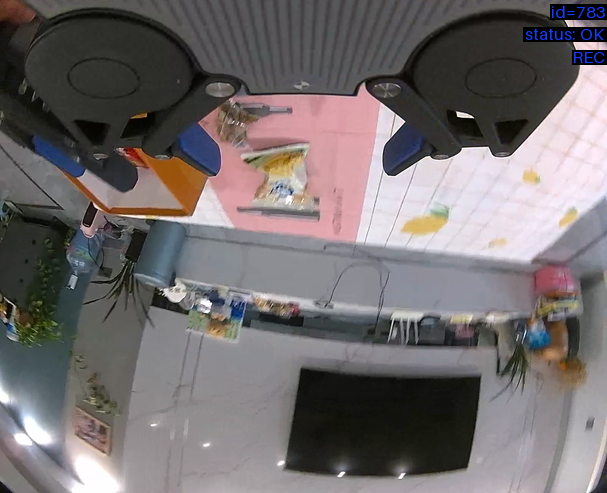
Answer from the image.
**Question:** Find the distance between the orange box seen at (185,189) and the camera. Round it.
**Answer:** 37 cm

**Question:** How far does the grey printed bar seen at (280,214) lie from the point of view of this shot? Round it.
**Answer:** 57 cm

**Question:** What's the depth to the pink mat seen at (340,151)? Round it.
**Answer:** 39 cm

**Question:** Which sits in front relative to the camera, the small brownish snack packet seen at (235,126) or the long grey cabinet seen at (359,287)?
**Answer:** the small brownish snack packet

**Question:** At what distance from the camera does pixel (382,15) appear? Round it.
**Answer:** 4 cm

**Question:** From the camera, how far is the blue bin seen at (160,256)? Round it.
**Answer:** 148 cm

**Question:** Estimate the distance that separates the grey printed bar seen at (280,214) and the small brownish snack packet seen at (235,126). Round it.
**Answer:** 26 cm

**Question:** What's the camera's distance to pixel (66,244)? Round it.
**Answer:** 192 cm

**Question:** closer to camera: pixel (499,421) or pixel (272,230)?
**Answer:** pixel (272,230)

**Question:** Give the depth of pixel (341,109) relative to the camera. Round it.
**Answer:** 32 cm

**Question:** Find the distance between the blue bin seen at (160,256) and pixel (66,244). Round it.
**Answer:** 140 cm

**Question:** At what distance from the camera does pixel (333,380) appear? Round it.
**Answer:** 146 cm

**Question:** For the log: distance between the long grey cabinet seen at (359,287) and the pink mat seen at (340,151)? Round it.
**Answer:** 124 cm

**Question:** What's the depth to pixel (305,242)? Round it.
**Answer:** 159 cm

